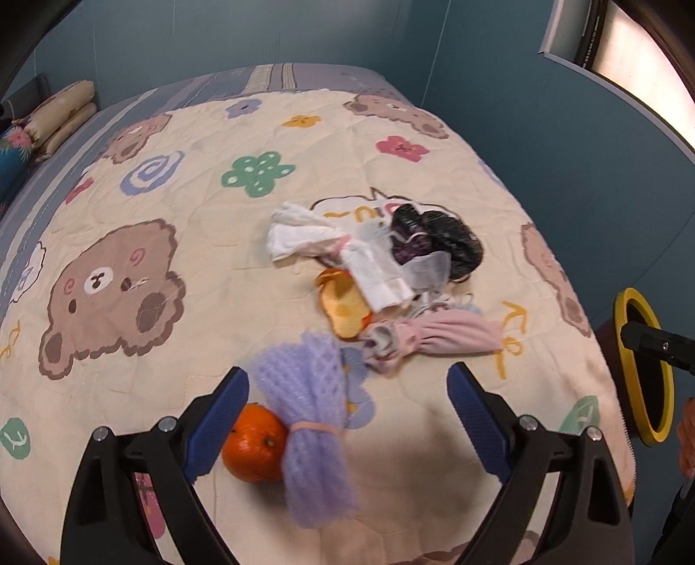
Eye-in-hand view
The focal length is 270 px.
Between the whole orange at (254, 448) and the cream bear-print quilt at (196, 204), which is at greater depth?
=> The cream bear-print quilt
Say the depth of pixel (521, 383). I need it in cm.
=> ~19.1 cm
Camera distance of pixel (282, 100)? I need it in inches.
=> ~16.9 in
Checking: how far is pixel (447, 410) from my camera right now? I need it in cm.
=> ~18.1 cm
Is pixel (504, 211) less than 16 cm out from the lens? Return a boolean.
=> False
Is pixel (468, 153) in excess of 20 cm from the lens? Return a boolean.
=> True
